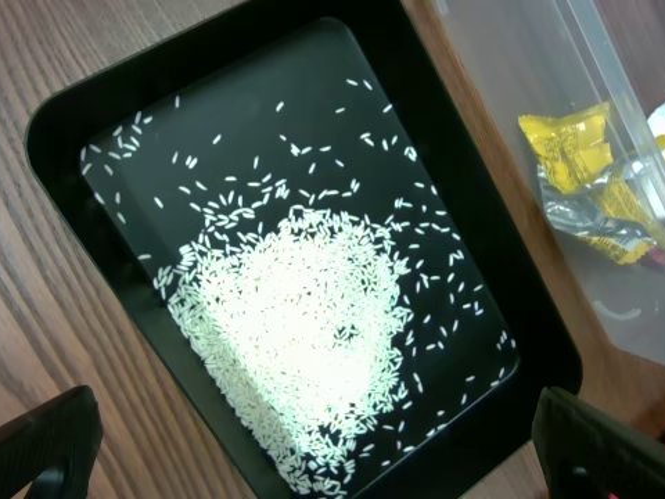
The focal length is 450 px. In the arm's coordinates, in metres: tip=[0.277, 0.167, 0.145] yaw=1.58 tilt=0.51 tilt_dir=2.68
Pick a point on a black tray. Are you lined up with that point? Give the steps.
Black tray: pixel (78, 117)
Going straight down, the gripper lands at: (249, 310)
Gap right in the image ~ -0.080 m
Gap up in the image ~ 0.093 m
Image right, in the arm's axes = (cos(yaw), sin(yaw)) = (cos(1.58), sin(1.58)) = (-0.009, 1.000)
Image up, in the arm's axes = (-sin(yaw), cos(yaw)) = (-1.000, -0.009)
Move = gap right * image right + gap up * image up = -0.080 * (-0.009, 1.000) + 0.093 * (-1.000, -0.009) = (-0.092, -0.081) m
New position = tip + move = (0.277, 0.167) + (-0.092, -0.081) = (0.185, 0.086) m
Distance to move = sqrt((-0.092)**2 + (-0.081)**2) = 0.123 m
Lined up (within 0.02 m)? 0.123 >= 0.02, so no
